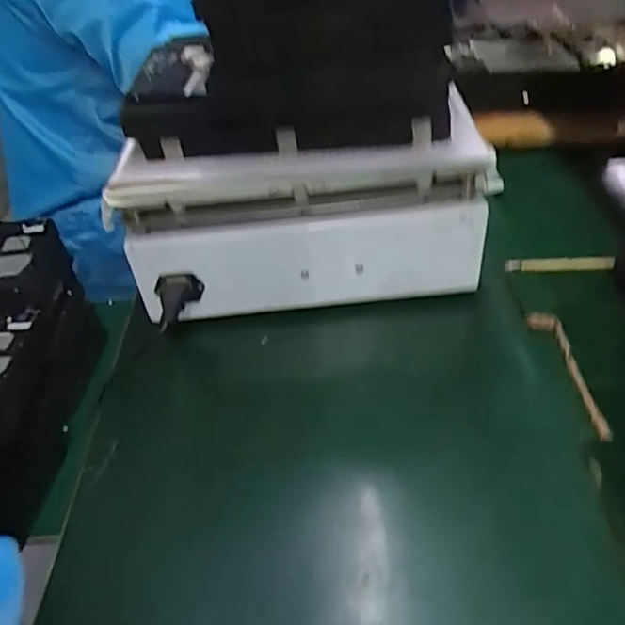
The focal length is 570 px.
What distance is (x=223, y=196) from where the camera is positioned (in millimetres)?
443

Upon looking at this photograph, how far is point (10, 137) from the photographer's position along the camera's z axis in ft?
3.03

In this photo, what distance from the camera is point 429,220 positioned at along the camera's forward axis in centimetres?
46.8

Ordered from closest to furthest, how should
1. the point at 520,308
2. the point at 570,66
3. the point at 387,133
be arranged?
the point at 387,133 < the point at 520,308 < the point at 570,66

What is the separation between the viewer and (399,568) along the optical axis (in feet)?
1.23

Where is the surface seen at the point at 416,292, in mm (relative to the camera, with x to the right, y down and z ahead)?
(95, -18, 516)

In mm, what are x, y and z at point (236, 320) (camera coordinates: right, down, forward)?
(-70, 7, 525)

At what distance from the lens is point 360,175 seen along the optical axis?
0.43 m

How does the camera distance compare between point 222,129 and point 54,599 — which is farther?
point 222,129

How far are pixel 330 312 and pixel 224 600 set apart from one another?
25.4cm

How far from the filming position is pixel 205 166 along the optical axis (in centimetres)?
44.2

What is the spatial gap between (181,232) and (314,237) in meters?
0.11

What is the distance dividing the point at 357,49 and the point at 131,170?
0.640 feet

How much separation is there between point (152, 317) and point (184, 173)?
5.81 inches

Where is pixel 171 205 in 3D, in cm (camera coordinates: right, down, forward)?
(-11.1, -8.5, 44.9)

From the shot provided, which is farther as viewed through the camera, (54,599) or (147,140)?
(147,140)

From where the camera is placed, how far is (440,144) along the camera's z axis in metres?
0.44

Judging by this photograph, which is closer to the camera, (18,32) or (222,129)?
(222,129)

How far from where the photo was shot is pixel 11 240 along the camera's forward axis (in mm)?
724

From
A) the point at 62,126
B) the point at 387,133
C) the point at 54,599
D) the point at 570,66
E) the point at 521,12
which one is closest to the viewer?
the point at 54,599

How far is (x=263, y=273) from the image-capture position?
0.50m

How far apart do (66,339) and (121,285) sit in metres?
0.31

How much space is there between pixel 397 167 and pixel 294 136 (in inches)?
3.36
